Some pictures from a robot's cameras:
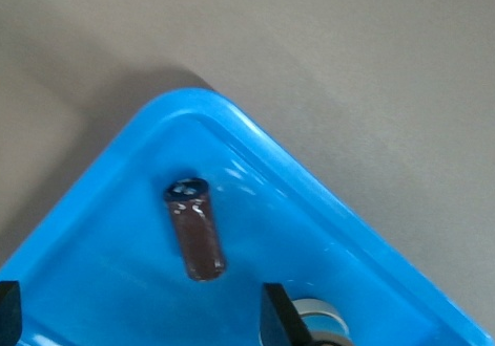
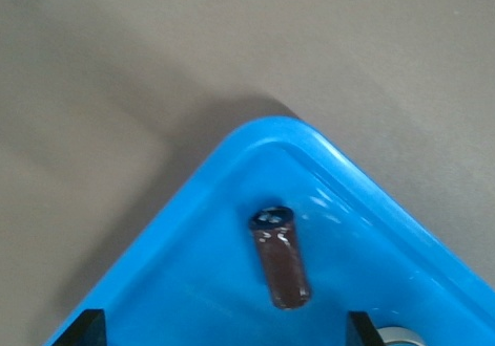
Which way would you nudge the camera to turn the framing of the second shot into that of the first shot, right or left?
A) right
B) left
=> A
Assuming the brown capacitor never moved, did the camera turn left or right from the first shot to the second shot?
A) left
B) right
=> A
